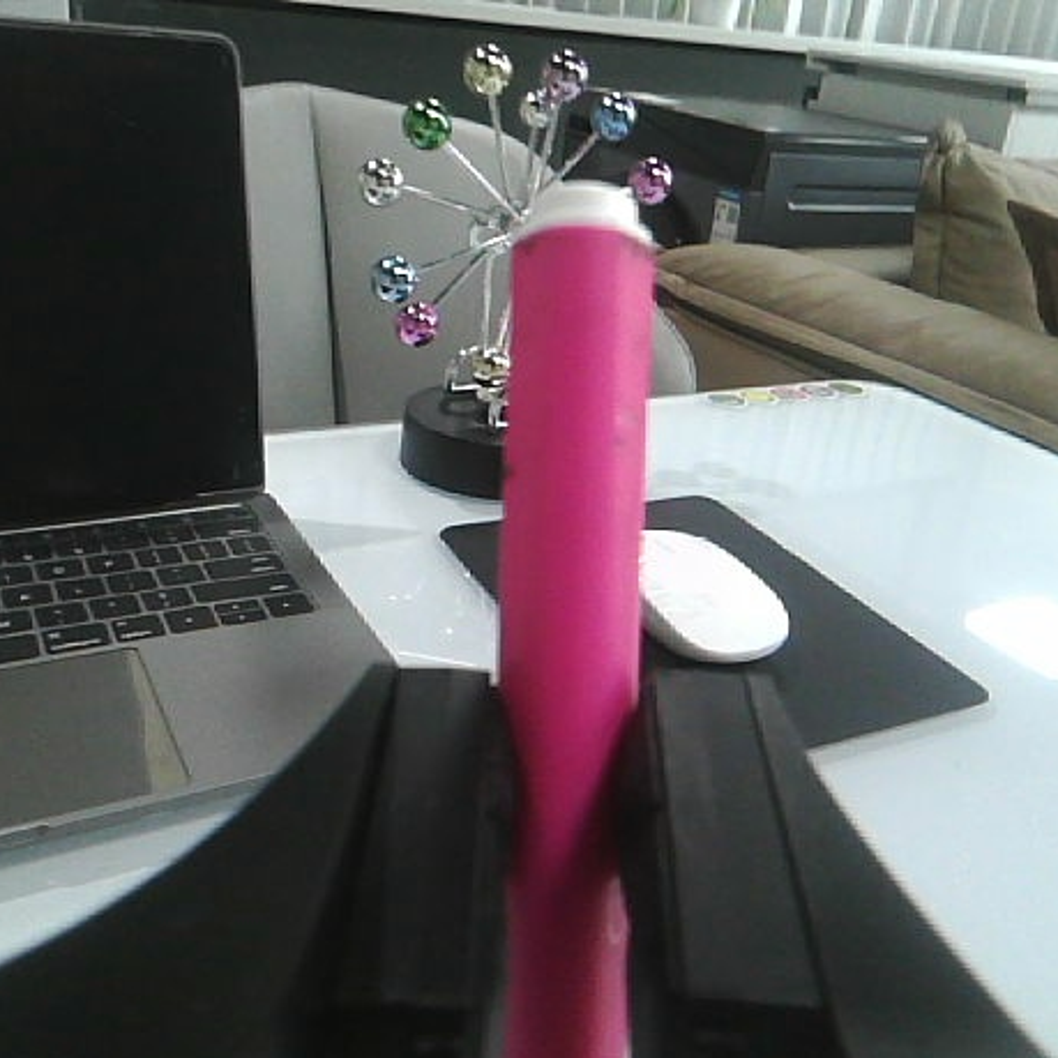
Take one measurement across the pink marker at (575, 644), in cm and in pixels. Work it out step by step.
Actual size: about 1.4 cm
Endpoints: (500, 642), (638, 646)
Size in the image = sqrt((638 - 500)^2 + (646 - 642)^2) = 138 px
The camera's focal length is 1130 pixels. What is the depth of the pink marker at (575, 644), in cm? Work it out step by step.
Depth = focal length * actual size / size in the image = 1130 * 1.4 / 138 = 11.5 cm
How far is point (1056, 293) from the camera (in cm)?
136.6
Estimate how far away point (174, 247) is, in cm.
50.0
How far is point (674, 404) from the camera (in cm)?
76.8
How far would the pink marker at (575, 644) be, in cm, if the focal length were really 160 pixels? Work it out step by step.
Depth = focal length * actual size / size in the image = 160 * 1.4 / 138 = 1.6 cm
